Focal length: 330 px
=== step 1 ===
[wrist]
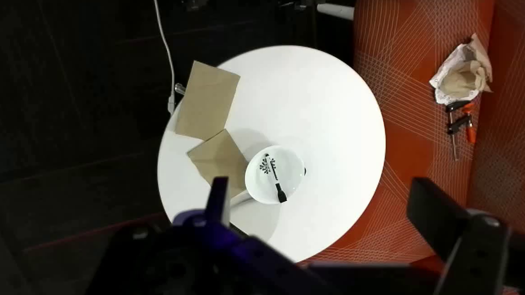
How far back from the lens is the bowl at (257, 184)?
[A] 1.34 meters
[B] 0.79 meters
[B]
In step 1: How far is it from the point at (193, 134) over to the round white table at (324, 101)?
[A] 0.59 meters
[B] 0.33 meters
[B]
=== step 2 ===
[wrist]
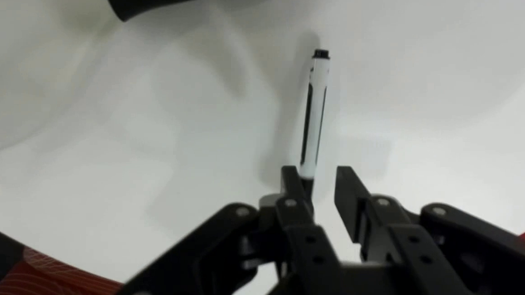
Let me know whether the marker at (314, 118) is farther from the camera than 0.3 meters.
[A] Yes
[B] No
[B]
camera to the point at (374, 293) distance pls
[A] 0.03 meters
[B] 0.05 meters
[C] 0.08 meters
[C]
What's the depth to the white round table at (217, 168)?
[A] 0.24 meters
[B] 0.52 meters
[A]
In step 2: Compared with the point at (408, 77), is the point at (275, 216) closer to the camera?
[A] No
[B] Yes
[B]
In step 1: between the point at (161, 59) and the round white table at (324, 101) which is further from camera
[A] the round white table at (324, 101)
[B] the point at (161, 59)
[B]
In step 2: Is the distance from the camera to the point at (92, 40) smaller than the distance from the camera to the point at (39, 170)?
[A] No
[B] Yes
[B]
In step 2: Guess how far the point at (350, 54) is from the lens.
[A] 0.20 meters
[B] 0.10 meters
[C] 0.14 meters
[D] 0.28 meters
[A]
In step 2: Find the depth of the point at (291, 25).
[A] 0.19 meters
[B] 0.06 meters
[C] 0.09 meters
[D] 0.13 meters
[A]
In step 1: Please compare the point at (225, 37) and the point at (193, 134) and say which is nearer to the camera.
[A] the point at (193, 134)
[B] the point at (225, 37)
[A]
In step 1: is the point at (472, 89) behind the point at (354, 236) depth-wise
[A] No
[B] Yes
[A]
